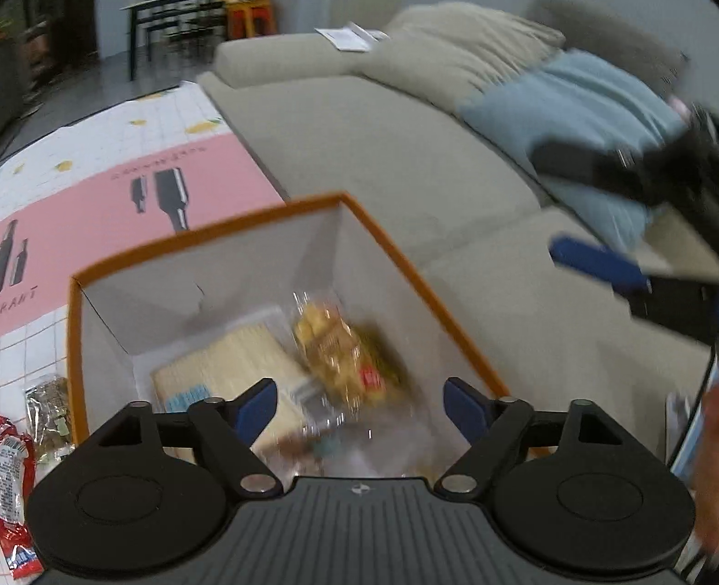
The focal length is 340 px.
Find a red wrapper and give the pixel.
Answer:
[12,478]

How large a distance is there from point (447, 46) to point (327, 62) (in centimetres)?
35.7

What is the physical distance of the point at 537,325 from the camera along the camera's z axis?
1.090ft

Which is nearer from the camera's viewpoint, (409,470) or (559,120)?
(409,470)

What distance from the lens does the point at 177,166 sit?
44.5 cm

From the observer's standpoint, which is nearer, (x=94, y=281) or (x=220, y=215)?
(x=94, y=281)

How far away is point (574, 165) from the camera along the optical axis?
3.63 inches

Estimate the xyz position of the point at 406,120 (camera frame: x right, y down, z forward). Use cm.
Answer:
(9.3, -34.0, 61.4)

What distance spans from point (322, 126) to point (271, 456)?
554 mm

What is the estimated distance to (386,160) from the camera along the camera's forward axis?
0.509 meters

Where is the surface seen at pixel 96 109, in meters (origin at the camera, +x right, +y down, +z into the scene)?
(-1.861, -1.317, 1.617)

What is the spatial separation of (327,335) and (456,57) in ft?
2.467

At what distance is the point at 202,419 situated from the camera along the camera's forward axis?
0.083m

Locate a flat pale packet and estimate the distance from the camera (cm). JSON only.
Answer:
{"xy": [234, 358], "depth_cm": 23.2}

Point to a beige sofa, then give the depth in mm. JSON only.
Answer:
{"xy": [381, 147], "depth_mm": 534}

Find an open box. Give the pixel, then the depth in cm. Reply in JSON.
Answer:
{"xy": [211, 246], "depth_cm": 22.4}

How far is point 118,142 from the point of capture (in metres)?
0.496

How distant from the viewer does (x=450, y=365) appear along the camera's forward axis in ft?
0.649

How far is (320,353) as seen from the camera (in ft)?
0.745

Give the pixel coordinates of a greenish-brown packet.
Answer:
[48, 409]

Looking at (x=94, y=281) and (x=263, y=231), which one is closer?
(x=94, y=281)

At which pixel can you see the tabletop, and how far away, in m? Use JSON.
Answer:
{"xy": [129, 147], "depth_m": 0.480}

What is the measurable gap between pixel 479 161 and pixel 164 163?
52.4 centimetres
